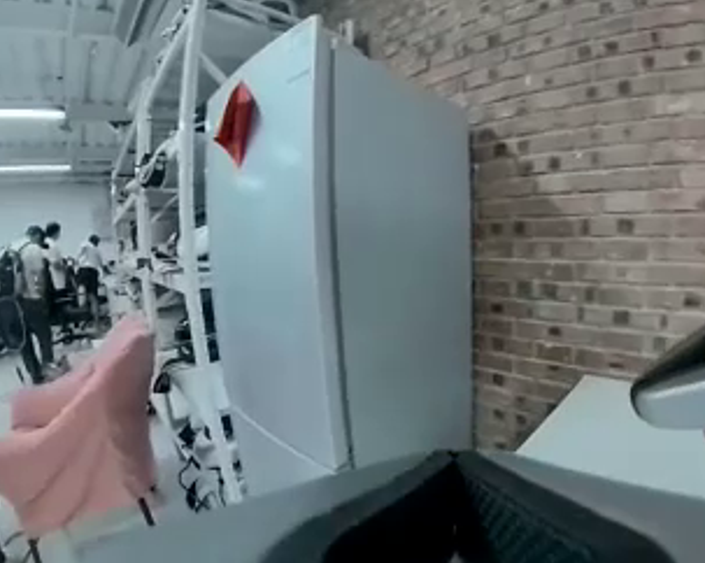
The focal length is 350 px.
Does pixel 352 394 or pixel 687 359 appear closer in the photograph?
pixel 687 359

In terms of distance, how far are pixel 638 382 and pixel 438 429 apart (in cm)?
83.5

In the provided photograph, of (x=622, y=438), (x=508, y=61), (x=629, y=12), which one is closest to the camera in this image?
(x=622, y=438)

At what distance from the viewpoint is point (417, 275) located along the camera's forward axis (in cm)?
80.6

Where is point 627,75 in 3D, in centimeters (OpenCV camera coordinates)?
(64.6, -52.5, 61.5)

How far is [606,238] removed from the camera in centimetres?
72.3

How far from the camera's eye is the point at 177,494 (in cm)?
152.6

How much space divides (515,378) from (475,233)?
46.8 cm

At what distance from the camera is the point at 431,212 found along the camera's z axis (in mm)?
827

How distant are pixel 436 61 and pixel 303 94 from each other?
727mm

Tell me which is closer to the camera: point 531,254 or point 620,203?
point 620,203

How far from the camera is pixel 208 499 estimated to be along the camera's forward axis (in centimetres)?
128.9

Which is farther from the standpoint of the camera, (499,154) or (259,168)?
(499,154)

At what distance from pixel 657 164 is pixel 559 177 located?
256 millimetres

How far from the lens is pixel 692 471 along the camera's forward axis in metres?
0.367

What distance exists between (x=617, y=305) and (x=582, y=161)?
39.1cm

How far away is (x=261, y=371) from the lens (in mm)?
817

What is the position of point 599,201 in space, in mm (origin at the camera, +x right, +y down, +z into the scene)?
(608, -208, 724)

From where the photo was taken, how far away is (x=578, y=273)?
79.0 centimetres

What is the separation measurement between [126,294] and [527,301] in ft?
10.963

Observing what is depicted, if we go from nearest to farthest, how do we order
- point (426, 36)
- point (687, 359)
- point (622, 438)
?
point (687, 359) → point (622, 438) → point (426, 36)

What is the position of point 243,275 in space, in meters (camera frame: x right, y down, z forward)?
(-0.250, -0.013, 0.818)

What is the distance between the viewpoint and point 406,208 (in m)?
0.764
